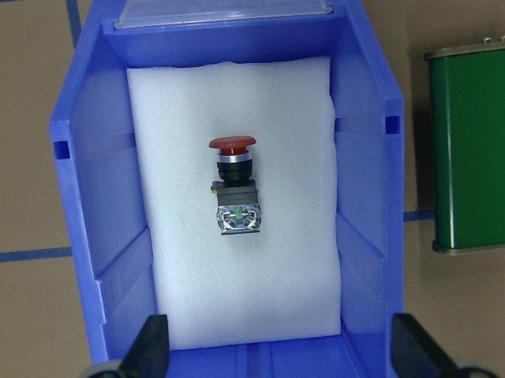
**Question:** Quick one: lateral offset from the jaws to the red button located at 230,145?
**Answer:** left: 0.032 m

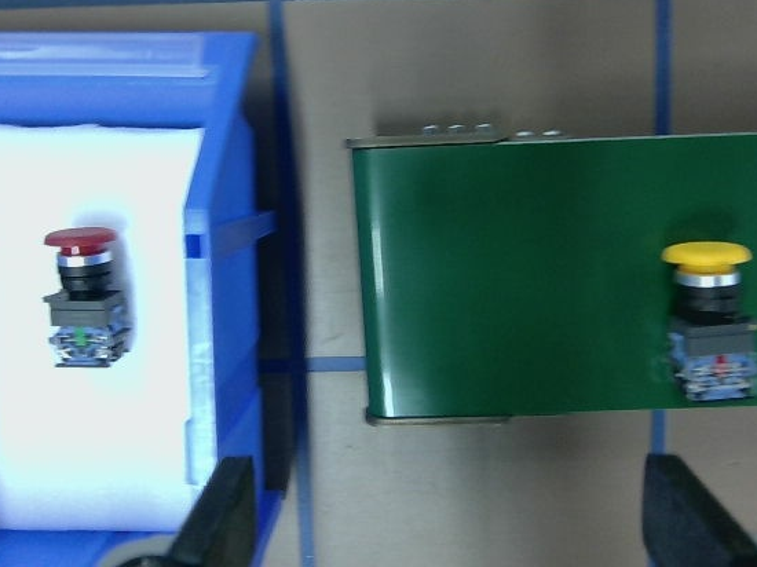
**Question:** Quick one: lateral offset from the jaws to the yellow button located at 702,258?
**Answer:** right: 0.140 m

